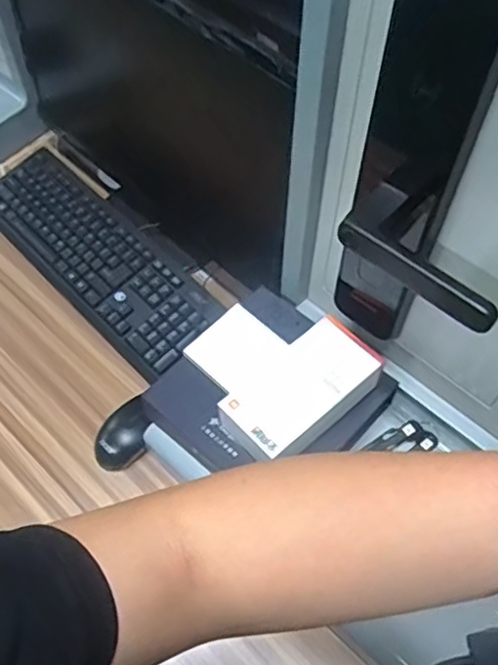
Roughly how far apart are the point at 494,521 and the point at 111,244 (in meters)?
0.74

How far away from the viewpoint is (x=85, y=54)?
1030 millimetres

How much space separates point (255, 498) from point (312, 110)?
0.39 meters

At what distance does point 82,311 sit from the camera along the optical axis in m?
0.87

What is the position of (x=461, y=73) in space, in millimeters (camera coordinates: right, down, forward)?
(136, -163, 421)

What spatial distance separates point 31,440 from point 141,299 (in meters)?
0.28

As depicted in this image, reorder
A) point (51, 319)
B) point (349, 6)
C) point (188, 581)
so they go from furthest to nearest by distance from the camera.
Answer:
point (51, 319), point (349, 6), point (188, 581)

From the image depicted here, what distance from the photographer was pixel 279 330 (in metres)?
0.70

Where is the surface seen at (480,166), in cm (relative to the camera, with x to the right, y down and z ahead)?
(17.9, -12.5, 50.2)

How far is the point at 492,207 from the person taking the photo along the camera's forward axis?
1.702 ft

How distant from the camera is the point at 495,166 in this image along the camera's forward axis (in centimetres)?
49.4

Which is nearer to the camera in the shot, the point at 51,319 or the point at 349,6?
the point at 349,6

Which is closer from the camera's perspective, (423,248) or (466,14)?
(466,14)

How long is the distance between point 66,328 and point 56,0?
19.23 inches

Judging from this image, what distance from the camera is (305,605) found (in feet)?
0.86

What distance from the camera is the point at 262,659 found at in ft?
2.06

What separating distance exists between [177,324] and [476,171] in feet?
1.43

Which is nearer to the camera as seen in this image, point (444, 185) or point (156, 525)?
point (156, 525)

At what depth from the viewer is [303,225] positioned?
666 mm

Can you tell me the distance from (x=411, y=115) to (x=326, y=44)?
0.09 metres

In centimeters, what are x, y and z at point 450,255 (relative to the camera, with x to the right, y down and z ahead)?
(18.8, -6.9, 59.8)

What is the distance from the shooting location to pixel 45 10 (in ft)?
3.17

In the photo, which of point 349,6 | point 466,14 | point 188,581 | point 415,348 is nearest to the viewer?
point 188,581
